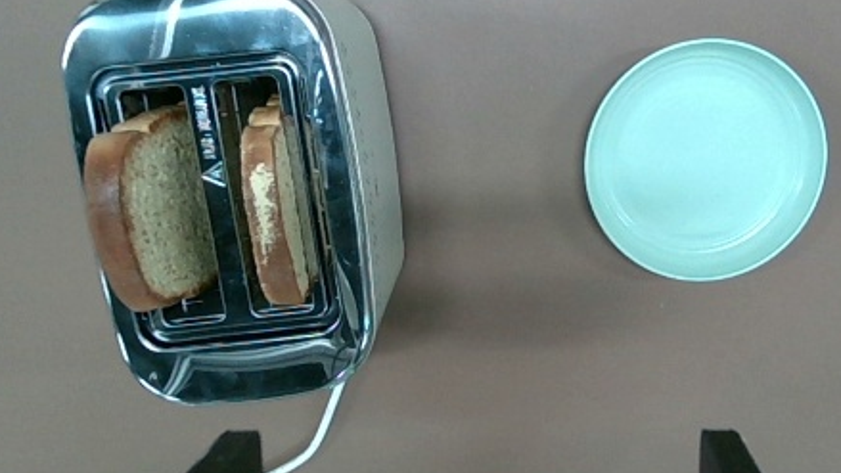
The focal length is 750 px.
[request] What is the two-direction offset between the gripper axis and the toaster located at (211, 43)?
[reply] 16.3 cm to the left and 10.7 cm up
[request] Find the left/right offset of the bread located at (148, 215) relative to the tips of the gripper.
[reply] 19.4 cm to the left
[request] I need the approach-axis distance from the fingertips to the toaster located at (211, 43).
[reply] 24.6 cm
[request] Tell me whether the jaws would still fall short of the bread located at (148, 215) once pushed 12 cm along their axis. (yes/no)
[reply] Yes
